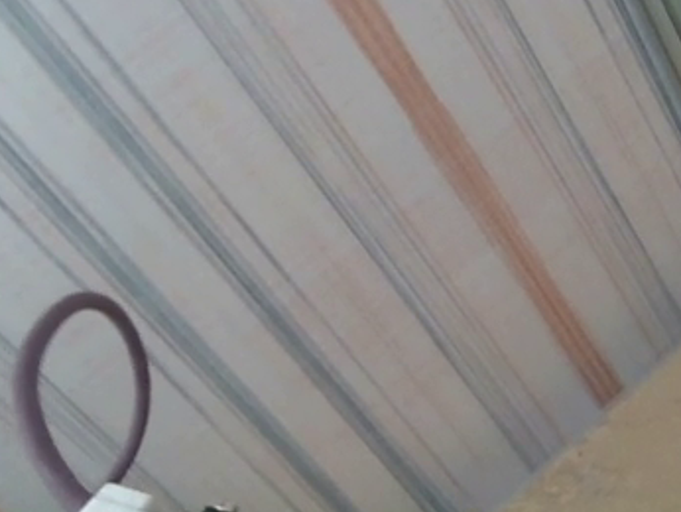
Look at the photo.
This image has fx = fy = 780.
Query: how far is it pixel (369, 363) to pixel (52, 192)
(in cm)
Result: approx. 31 cm
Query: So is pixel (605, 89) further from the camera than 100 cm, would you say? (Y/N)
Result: N
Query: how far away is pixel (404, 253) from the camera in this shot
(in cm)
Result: approx. 74 cm
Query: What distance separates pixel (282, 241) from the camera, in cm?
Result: approx. 71 cm
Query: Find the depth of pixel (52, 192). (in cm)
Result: approx. 66 cm
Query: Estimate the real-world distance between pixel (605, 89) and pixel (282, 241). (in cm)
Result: approx. 35 cm
